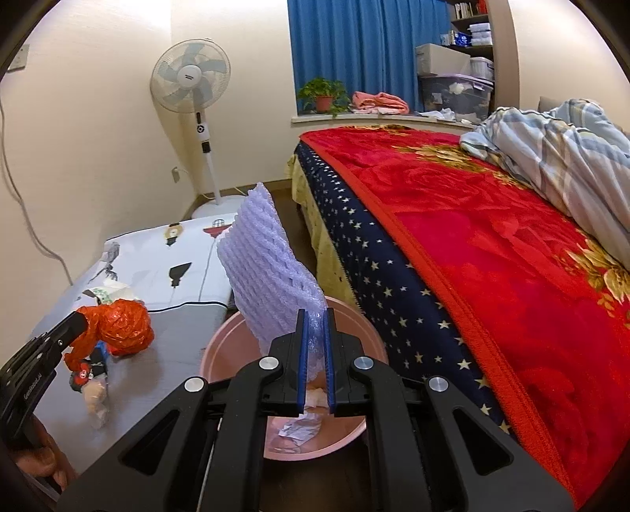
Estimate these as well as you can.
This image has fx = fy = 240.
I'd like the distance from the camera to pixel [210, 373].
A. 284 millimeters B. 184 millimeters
A.
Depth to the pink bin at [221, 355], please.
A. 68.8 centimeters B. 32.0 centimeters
B.
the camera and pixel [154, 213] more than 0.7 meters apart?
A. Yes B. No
A.
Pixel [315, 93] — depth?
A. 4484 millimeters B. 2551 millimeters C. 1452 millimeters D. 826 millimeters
C.
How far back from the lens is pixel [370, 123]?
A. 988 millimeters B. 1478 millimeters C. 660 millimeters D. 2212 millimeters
B.
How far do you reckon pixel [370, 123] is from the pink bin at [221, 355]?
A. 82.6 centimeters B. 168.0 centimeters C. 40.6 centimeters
B.
